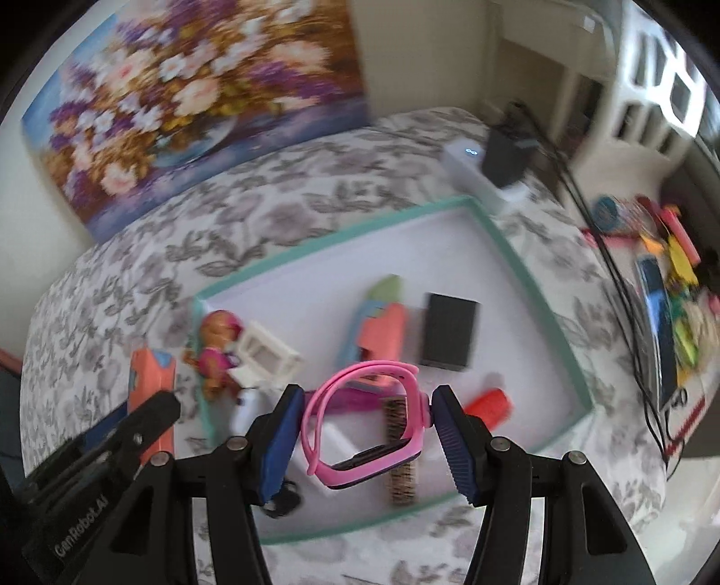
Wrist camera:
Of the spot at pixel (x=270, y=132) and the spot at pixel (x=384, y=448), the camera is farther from the spot at pixel (x=270, y=132).
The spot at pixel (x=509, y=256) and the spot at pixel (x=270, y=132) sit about 38 cm from each other.
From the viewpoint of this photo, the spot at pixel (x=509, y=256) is 22 cm away.
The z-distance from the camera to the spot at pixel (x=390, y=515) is 16 cm.
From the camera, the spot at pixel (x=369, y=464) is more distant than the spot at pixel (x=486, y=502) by 4 cm.
